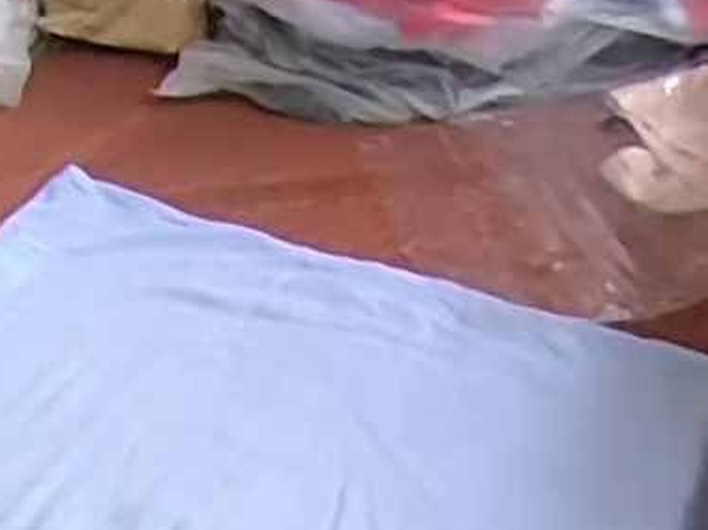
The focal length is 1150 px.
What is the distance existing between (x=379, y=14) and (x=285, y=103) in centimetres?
11.9

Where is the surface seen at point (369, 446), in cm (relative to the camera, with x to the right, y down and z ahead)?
(0.8, 10.0, 63.0)

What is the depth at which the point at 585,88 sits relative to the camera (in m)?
0.900

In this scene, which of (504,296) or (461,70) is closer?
(504,296)

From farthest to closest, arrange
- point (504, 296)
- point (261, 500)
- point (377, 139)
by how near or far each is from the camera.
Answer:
point (377, 139) > point (504, 296) > point (261, 500)

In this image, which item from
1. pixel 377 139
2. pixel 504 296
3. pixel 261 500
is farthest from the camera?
pixel 377 139

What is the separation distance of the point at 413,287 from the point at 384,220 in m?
0.091

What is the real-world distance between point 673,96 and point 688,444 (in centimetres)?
32.8

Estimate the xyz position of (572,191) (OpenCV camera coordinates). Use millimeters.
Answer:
(145, -49, 793)

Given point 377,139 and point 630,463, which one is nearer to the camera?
point 630,463

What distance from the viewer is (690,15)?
2.801 feet

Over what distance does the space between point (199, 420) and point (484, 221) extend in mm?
257

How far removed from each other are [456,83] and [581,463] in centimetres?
34.3

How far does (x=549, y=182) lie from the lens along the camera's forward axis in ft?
2.638

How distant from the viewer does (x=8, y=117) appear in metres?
0.889

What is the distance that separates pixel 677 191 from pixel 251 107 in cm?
31.5

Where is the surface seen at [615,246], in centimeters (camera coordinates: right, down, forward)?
(16.2, -1.1, 74.0)

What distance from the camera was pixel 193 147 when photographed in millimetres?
850

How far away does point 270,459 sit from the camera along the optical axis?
0.625 meters

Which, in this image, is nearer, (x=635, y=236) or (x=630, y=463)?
(x=630, y=463)

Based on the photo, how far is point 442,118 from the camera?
86.2 cm

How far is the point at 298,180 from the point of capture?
2.690ft

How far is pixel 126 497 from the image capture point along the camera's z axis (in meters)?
0.609
